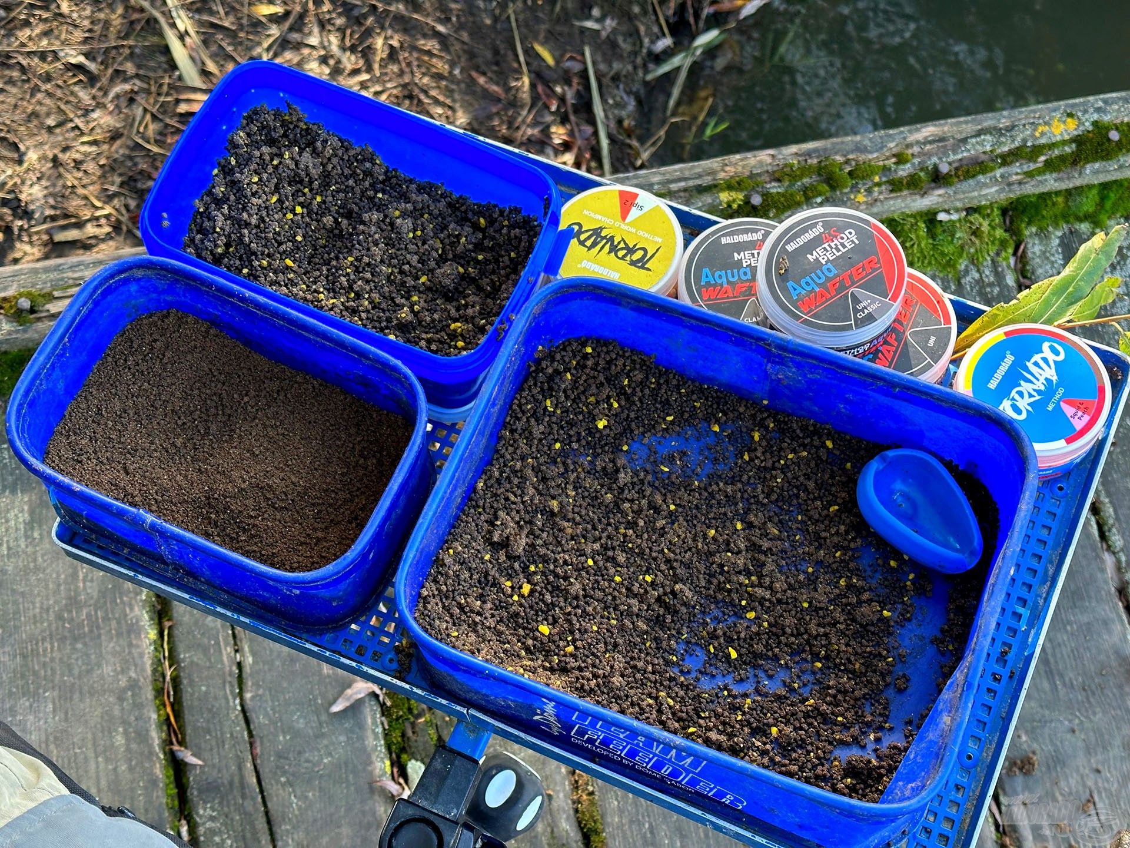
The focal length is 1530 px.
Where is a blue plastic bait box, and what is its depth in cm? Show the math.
Location: (275, 345)
Endpoints: (51, 331), (400, 545)
Apparent span = √((400 − 51)² + (545 − 331)²) = 409 px
True span ≈ 16.8 cm
Depth = focal length × true span / apparent span = 1530 × 16.8 / 409 = 62.8 cm
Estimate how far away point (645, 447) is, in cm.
65.6
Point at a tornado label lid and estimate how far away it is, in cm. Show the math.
Location: (1041, 387)
Endpoints: (976, 343), (1102, 429)
Apparent span = √((1102 − 976)² + (429 − 343)²) = 153 px
True span ≈ 6.6 cm
Depth = focal length × true span / apparent span = 1530 × 6.6 / 153 = 66.0 cm
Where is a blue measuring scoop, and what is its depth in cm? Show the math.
Location: (920, 510)
Endpoints: (871, 460), (974, 565)
Apparent span = √((974 − 871)² + (565 − 460)²) = 147 px
True span ≈ 6.0 cm
Depth = focal length × true span / apparent span = 1530 × 6.0 / 147 = 62.4 cm
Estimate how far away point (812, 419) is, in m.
0.655
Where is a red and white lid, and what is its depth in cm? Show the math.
Location: (832, 278)
Endpoints: (757, 266), (905, 291)
Apparent span = √((905 − 757)² + (291 − 266)²) = 150 px
True span ≈ 6.4 cm
Depth = focal length × true span / apparent span = 1530 × 6.4 / 150 = 65.3 cm
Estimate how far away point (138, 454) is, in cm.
63.8
